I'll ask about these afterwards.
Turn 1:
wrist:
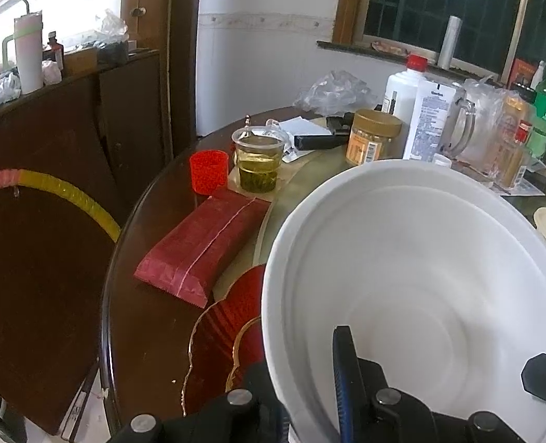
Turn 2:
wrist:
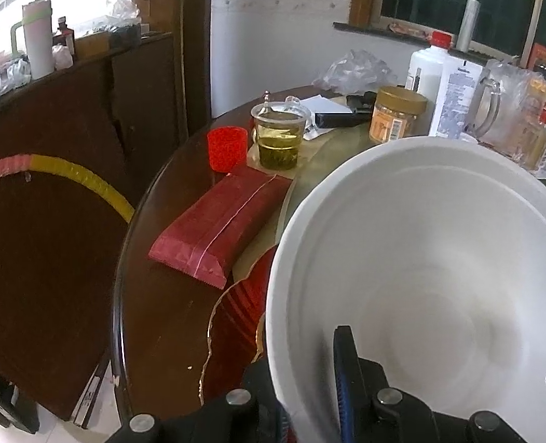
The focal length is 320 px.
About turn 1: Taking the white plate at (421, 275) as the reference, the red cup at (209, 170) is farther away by 27.4 centimeters.
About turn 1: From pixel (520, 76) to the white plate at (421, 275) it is 180.1 centimeters.
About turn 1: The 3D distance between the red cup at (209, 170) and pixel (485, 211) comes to 35.3 centimeters.
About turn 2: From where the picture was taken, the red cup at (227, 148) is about 40.9 centimeters away.
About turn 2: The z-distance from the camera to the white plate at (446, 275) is 14.3 centimeters.
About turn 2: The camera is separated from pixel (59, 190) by 77.3 centimeters.
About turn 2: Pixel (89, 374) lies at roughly 87.9 centimeters from the camera.
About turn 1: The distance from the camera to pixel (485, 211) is 13.8 centimeters.
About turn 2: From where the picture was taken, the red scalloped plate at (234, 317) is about 16.2 centimeters away.
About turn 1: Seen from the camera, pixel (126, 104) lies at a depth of 116.1 centimeters.
